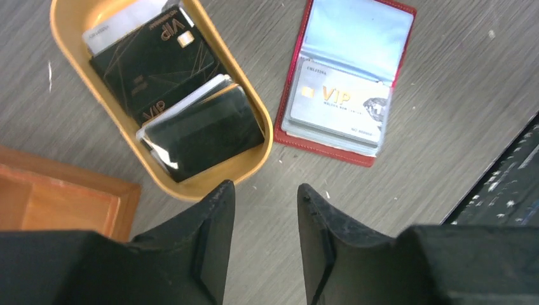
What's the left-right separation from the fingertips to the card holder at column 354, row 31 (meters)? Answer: 0.080 to the right
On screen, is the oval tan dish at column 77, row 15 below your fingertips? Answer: no
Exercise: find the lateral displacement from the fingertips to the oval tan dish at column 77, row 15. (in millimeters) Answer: 148 to the left
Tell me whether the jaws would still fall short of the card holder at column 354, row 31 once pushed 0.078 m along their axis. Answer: yes
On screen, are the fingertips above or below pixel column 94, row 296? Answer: above
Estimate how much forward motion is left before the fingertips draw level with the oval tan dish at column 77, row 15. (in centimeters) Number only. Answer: 13.9
